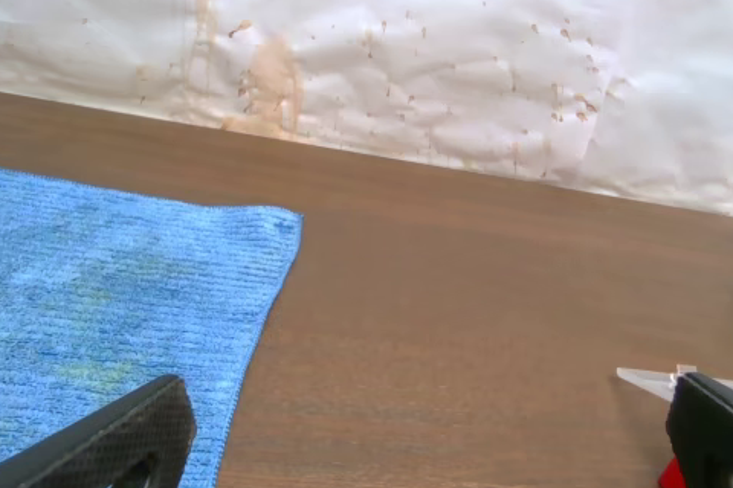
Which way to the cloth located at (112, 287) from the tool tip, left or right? From what I can see, left.
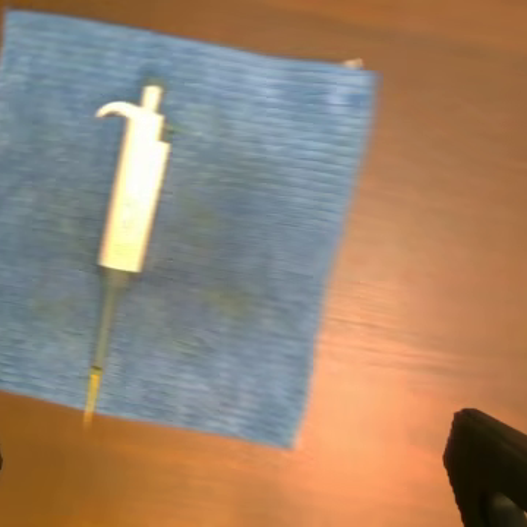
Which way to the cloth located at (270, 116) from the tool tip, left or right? From what I can see, right.
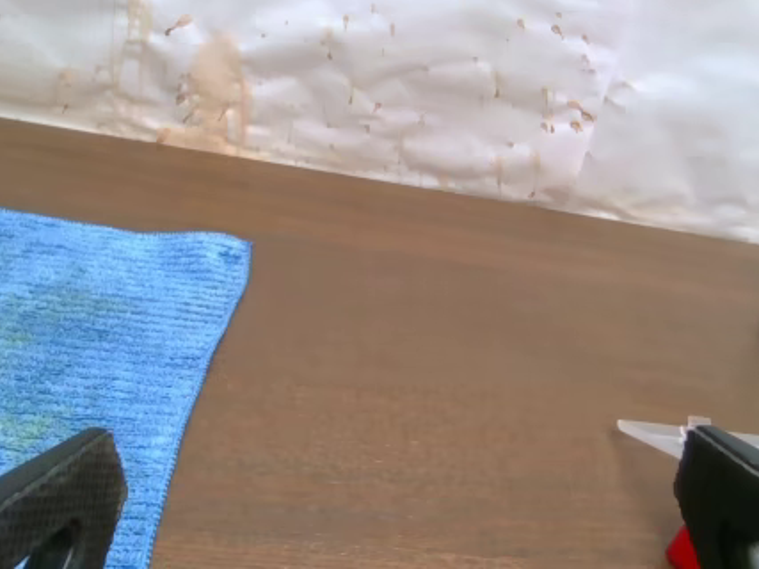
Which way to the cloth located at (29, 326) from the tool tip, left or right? From what I can see, left.
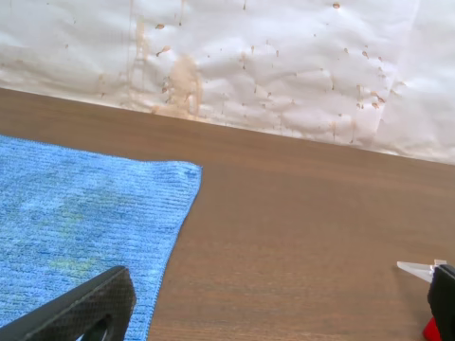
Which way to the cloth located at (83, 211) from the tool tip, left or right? From what I can see, left.
